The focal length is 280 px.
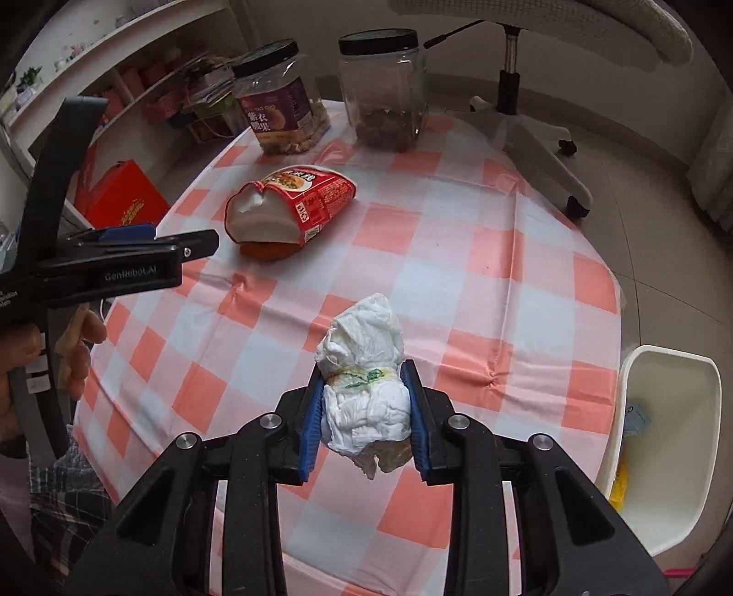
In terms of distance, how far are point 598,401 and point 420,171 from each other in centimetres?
30.4

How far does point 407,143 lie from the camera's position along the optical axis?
0.325 meters

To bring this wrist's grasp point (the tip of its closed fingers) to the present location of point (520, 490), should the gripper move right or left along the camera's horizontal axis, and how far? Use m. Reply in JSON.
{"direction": "right", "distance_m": 0.043}

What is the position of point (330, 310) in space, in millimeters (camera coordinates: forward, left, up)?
(244, 31, -9)

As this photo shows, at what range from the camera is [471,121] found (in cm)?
57.6

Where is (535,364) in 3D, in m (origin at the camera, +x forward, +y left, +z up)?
(0.191, -0.133, -0.051)

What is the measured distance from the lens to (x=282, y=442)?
0.238 feet

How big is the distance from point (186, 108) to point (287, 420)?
136.6 cm

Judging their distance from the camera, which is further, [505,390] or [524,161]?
[524,161]

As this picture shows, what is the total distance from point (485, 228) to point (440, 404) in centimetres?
21.7

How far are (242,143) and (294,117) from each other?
188 mm

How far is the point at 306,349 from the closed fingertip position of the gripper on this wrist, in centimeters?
11.5

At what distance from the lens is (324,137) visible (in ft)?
1.243

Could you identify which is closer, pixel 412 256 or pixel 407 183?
pixel 412 256

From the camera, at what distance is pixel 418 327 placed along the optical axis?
0.734 ft

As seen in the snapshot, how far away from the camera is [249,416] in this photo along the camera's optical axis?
21.1 cm

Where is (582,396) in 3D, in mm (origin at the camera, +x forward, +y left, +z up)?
(170, -175, -79)

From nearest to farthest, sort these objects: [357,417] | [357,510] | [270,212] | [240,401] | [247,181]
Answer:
[357,417]
[357,510]
[240,401]
[270,212]
[247,181]

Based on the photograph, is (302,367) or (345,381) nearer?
(345,381)

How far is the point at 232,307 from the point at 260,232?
0.081 metres

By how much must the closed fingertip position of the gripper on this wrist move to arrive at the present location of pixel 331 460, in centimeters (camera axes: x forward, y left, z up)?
(5.7, 2.7, -8.4)

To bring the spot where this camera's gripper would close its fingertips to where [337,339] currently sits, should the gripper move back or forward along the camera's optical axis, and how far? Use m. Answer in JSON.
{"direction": "back", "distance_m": 0.028}

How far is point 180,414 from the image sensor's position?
219mm

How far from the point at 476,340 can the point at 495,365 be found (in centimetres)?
2.6

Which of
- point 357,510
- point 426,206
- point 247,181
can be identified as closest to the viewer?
point 357,510

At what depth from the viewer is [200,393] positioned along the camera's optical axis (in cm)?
22.7

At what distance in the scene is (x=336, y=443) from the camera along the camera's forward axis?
0.088 m
